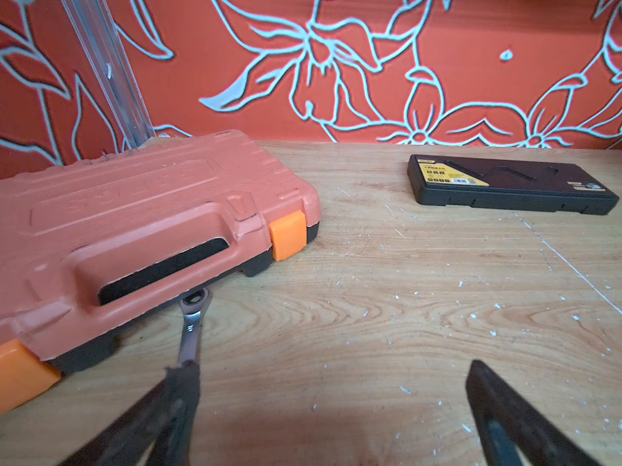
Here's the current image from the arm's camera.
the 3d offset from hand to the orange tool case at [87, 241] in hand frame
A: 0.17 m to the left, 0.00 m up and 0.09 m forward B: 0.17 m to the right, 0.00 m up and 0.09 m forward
A
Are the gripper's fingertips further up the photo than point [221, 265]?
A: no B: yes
A
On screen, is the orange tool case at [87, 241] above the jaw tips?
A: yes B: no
A
